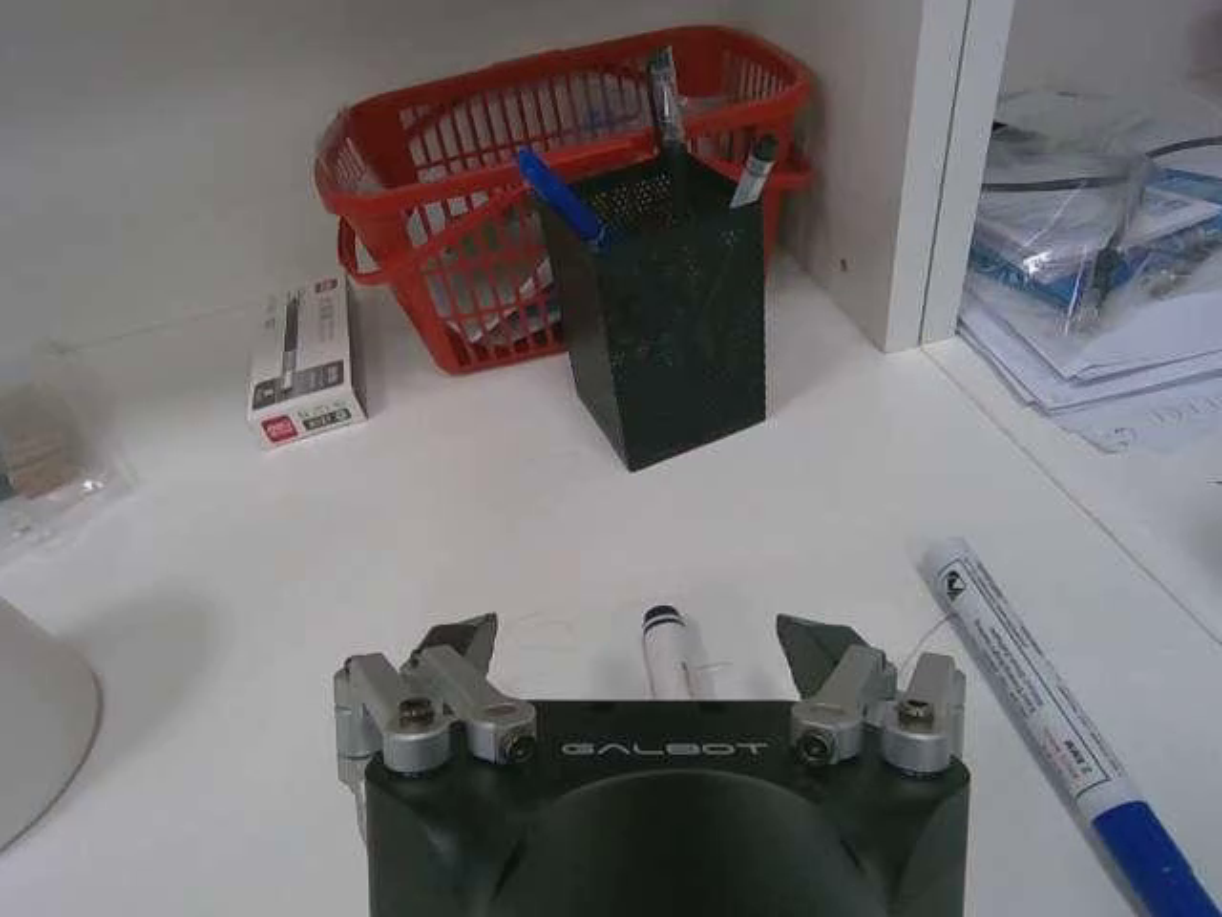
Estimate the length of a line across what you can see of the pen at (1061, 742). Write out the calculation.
True size ≈ 1.7 cm
Edges: (1040, 757), (1091, 722)
Size in the image = √((1091 − 1040)² + (757 − 722)²) = 62 px
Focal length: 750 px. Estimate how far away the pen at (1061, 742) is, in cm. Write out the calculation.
Distance from the camera = focal length × true size ÷ size in the image = 750 × 1.7 ÷ 62 = 20.6 cm
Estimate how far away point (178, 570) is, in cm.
33.8
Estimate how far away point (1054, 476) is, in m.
0.298
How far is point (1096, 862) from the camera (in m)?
0.197
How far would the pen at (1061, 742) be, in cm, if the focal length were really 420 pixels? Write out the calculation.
Distance from the camera = focal length × true size ÷ size in the image = 420 × 1.7 ÷ 62 = 11.5 cm
